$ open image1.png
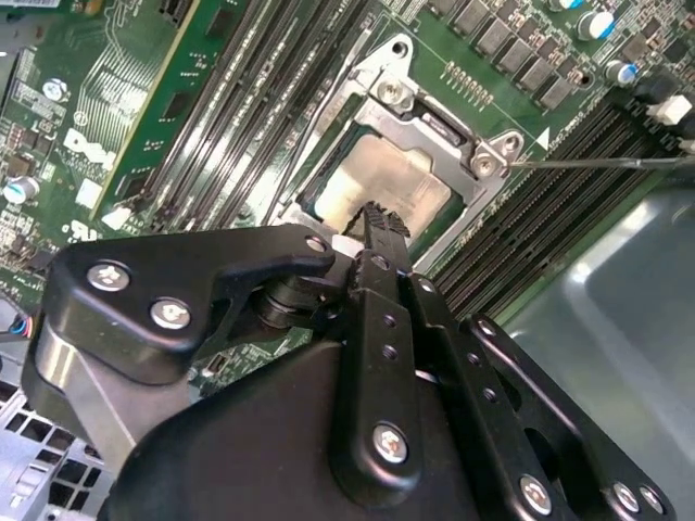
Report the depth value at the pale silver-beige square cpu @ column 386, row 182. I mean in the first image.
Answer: Relative to the camera, the pale silver-beige square cpu @ column 386, row 182 sits at a depth of 6.5 inches.
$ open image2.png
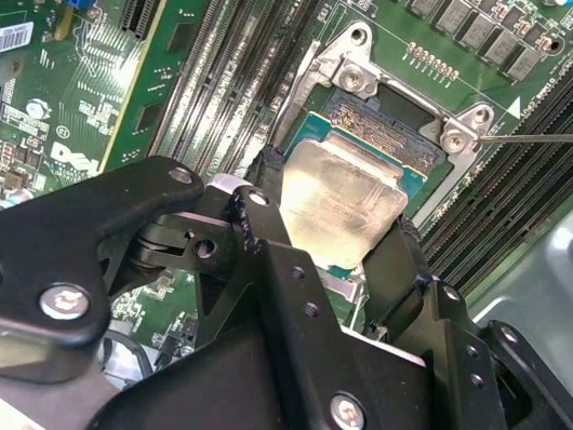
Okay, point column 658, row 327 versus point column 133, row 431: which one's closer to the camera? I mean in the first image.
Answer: Looking at point column 658, row 327 and point column 133, row 431, the camera sits closer to point column 133, row 431.
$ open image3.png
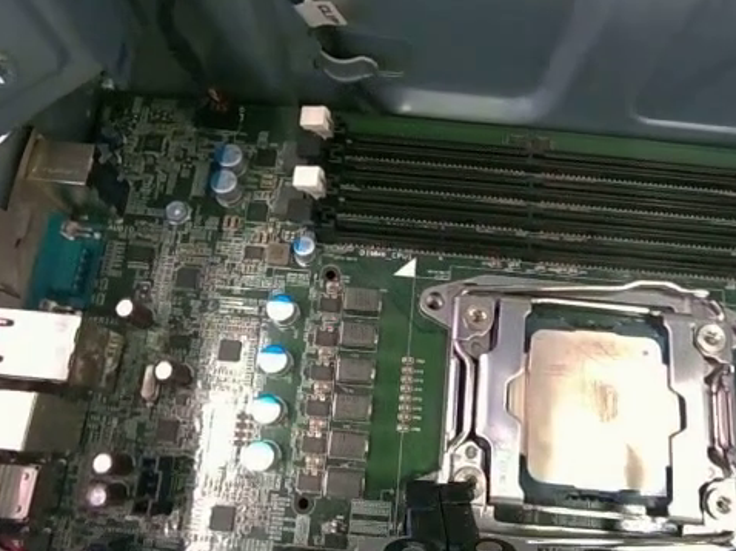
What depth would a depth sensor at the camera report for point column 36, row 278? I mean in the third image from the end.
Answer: Relative to the camera, point column 36, row 278 sits at a depth of 7.6 inches.
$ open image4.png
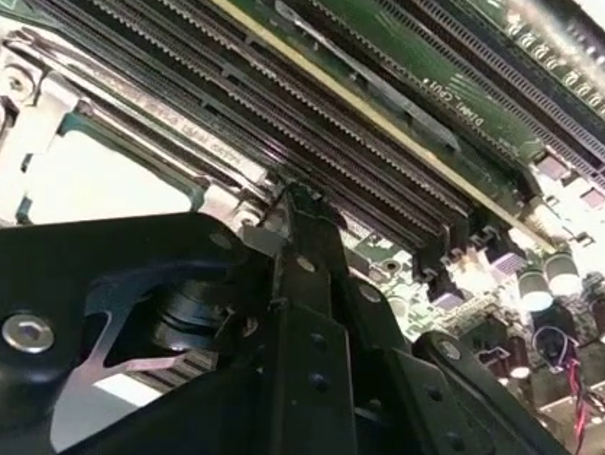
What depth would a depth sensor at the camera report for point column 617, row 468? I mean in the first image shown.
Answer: The picture puts point column 617, row 468 at a depth of 3.3 inches.
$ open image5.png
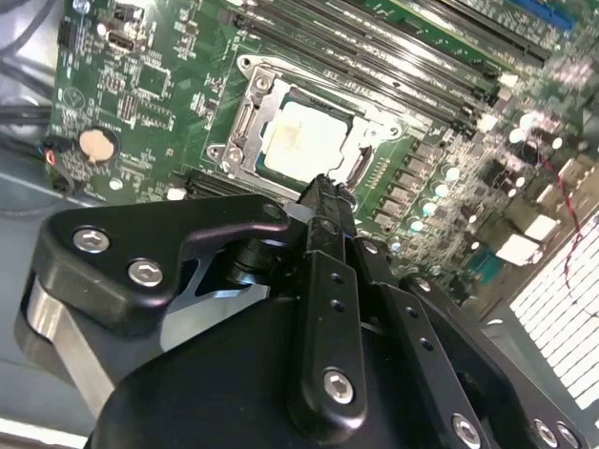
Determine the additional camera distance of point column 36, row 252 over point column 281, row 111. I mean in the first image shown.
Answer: The distance from the camera to point column 36, row 252 exceeds that to point column 281, row 111 by 1.1 inches.
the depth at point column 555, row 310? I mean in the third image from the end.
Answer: The camera sees point column 555, row 310 at a depth of 7.1 inches.
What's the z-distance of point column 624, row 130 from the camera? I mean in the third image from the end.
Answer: In camera coordinates, point column 624, row 130 has a depth of 7.8 inches.
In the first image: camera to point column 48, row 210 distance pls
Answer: The distance between the lens and point column 48, row 210 is 7.0 inches.
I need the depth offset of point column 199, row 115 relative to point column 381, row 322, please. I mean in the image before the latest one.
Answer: The front-to-back separation from point column 381, row 322 back to point column 199, row 115 is 1.2 inches.
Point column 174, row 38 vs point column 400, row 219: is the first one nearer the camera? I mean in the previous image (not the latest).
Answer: Yes
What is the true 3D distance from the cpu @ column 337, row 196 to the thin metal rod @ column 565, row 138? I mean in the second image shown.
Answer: Measured in 3D, the distance from the cpu @ column 337, row 196 to the thin metal rod @ column 565, row 138 is 2.8 inches.
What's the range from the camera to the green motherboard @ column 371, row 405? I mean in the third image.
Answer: The green motherboard @ column 371, row 405 sits 6.9 inches from the camera.
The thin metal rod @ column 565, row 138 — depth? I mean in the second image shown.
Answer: Looking through the camera, the thin metal rod @ column 565, row 138 is about 4.9 inches away.
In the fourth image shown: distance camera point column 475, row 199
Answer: In camera coordinates, point column 475, row 199 has a depth of 5.8 inches.
